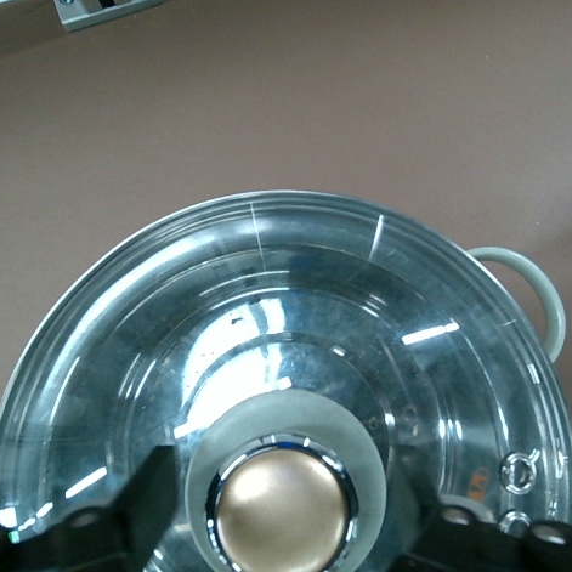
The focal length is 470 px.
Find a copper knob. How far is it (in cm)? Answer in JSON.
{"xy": [281, 505], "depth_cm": 13.8}
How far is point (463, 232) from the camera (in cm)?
35.6
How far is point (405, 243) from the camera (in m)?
0.18
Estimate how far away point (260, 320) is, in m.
0.19
